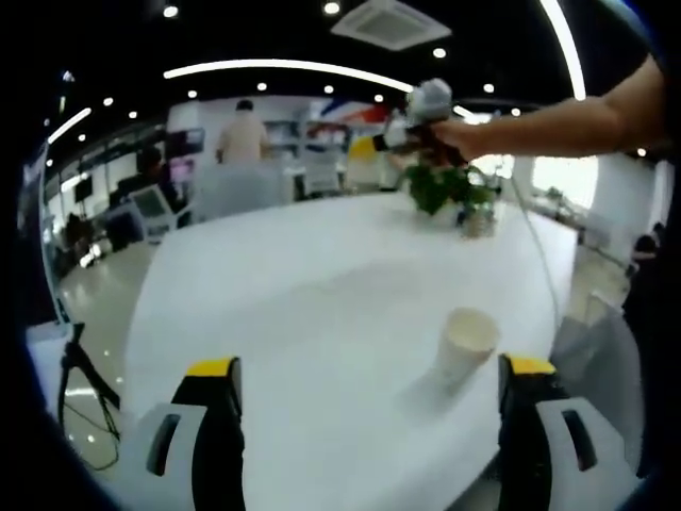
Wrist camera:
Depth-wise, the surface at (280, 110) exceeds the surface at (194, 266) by 138.1 inches.
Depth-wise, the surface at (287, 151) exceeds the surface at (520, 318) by 161.6 inches.
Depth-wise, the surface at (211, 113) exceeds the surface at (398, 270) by 102.0 inches.
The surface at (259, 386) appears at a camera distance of 9.9 inches.
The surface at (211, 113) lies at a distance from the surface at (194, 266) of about 192.3 inches.
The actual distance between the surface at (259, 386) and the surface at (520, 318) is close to 19.7 inches.
